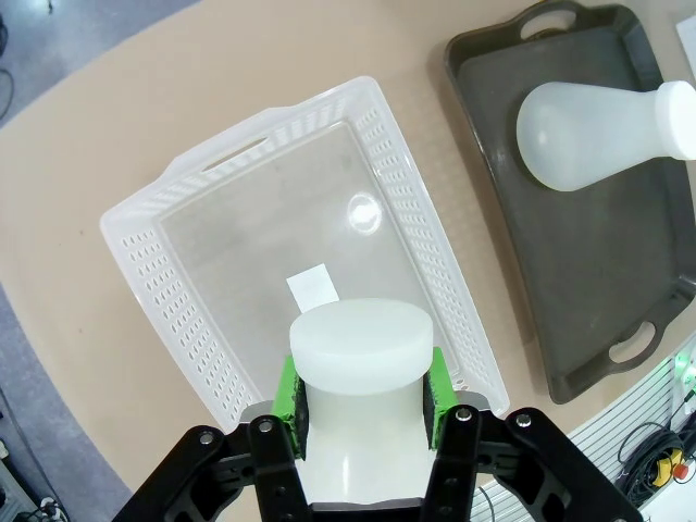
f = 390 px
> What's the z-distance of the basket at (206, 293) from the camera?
32.5 centimeters
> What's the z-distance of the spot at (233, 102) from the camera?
29.7 centimeters
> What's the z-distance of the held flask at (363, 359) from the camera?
12.2 centimeters
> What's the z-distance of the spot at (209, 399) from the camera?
26.8 centimeters
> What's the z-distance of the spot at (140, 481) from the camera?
34.8 centimeters
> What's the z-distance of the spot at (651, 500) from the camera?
67.4 centimeters
